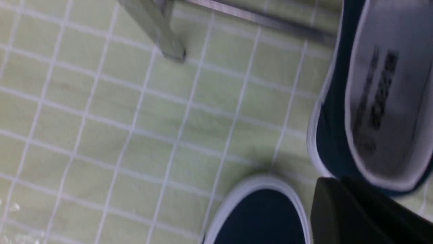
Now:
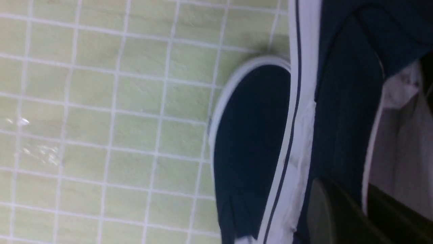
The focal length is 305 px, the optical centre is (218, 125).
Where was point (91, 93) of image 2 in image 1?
[86, 186]
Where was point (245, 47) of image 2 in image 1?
[249, 160]
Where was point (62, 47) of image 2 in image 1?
[67, 136]
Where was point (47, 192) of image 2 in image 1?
out of view
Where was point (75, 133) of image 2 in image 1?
[61, 225]
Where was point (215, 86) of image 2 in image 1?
[214, 196]
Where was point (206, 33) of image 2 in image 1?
[212, 141]
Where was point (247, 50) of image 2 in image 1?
[251, 163]
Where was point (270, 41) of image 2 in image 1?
[274, 158]
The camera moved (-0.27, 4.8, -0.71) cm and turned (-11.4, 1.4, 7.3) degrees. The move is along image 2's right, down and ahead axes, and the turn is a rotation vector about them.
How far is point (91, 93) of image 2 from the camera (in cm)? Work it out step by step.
Same point in image 1: (86, 186)
Lens distortion: small
Without the rotation = (86, 186) rotated by (11.4, -1.4, -7.3) degrees = (85, 141)
Disparity in y = 141 - 93 = 48 px
Pixels from centre = 141 - 125 = 16 px
Depth = (focal length * move down - pixels from centre * move ahead) / disparity = (305 * 4.8 - 16 * (-0.71)) / 48 = (1464 - (-11.36)) / 48 = 1475.36 / 48 = 30.7 cm
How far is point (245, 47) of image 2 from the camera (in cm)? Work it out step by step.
Same point in image 1: (249, 160)
Lens distortion: small
Without the rotation = (249, 160) rotated by (11.4, -1.4, -7.3) degrees = (242, 96)
Disparity in y = 96 - 47 = 49 px
Pixels from centre = 96 - 125 = -29 px
Depth = (focal length * move down - pixels from centre * move ahead) / disparity = (305 * 4.8 - (-29) * (-0.71)) / 49 = (1464 - 20.59) / 49 = 1443.41 / 49 = 29.5 cm
